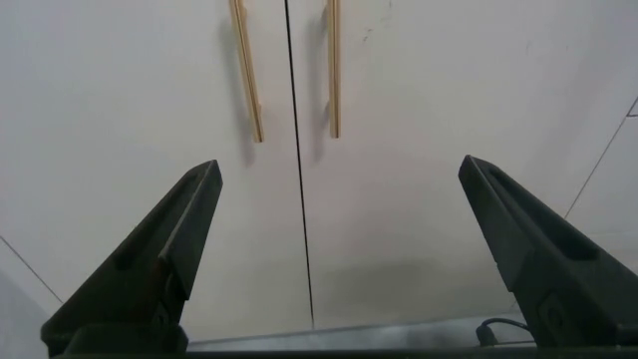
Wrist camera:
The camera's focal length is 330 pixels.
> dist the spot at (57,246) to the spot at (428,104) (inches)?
19.5 inches
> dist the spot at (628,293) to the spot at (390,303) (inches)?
23.4 inches
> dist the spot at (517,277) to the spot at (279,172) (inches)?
12.5 inches
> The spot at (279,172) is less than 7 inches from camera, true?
no
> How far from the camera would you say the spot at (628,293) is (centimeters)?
6.9 centimeters
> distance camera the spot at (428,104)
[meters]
0.356 meters
